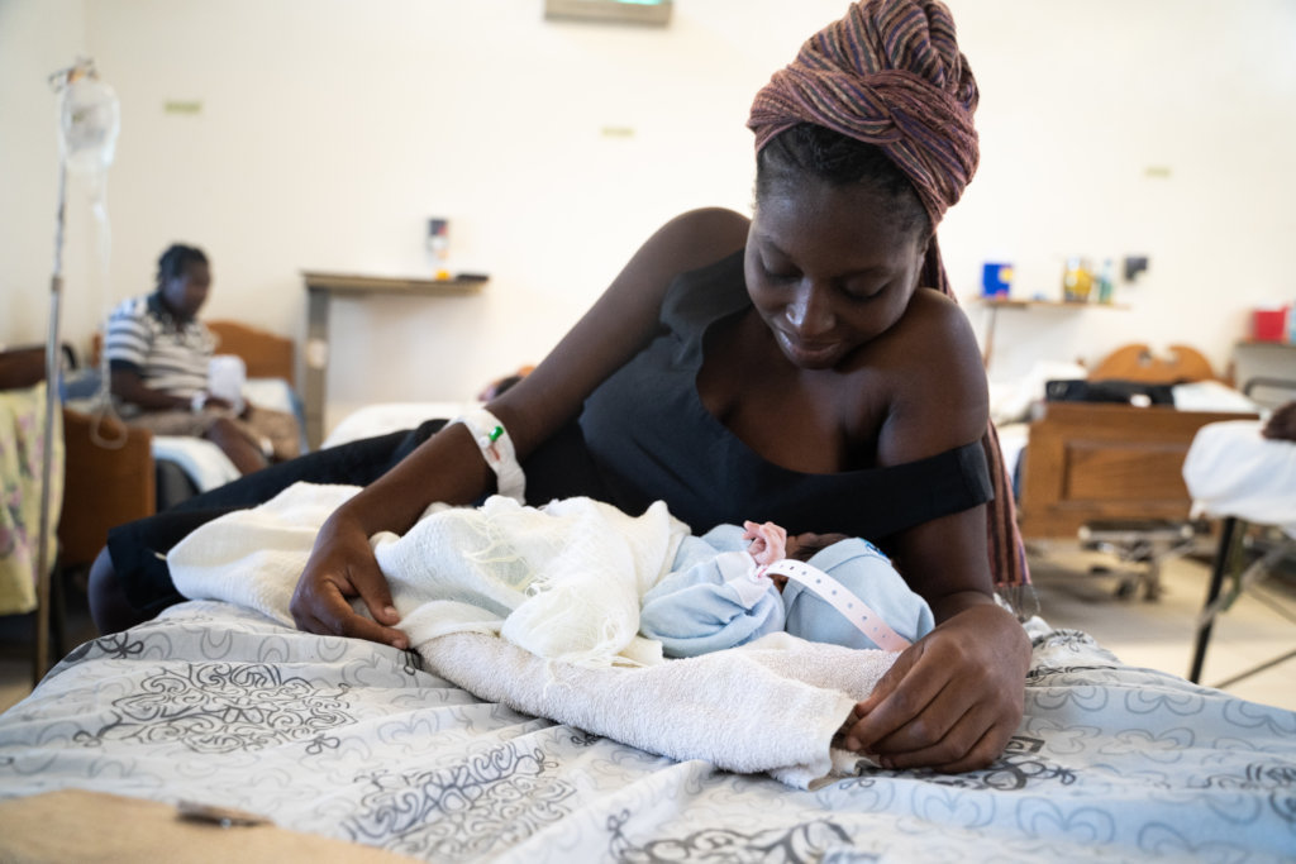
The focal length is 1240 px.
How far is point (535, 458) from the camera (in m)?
1.195
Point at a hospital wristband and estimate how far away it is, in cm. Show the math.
Pixel: (842, 602)
Opposite edges: (775, 561), (908, 647)
Apparent size = sqrt((908 - 775)^2 + (647 - 561)^2) = 158 px
True size ≈ 11.1 cm
Distance = focal length * true size / apparent size = 1240 * 11.1 / 158 = 87.1 cm
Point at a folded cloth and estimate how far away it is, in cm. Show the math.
Pixel: (551, 624)
Opposite edges: (214, 520), (847, 716)
Apparent size = sqrt((847 - 214)^2 + (716 - 520)^2) = 663 px
True size ≈ 45.8 cm
Distance = focal length * true size / apparent size = 1240 * 45.8 / 663 = 85.7 cm
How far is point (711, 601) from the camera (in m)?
0.880
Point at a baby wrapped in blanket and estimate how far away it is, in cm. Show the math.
Pixel: (573, 577)
Opposite edges: (174, 550), (930, 612)
Apparent size = sqrt((930 - 174)^2 + (612 - 550)^2) = 759 px
True size ≈ 55.6 cm
Distance = focal length * true size / apparent size = 1240 * 55.6 / 759 = 90.8 cm
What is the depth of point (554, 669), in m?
0.825
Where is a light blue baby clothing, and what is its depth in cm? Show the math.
Pixel: (758, 607)
Opposite edges: (644, 597), (924, 600)
Apparent size = sqrt((924 - 644)^2 + (600 - 597)^2) = 280 px
True size ≈ 20.1 cm
Distance = focal length * true size / apparent size = 1240 * 20.1 / 280 = 89.0 cm
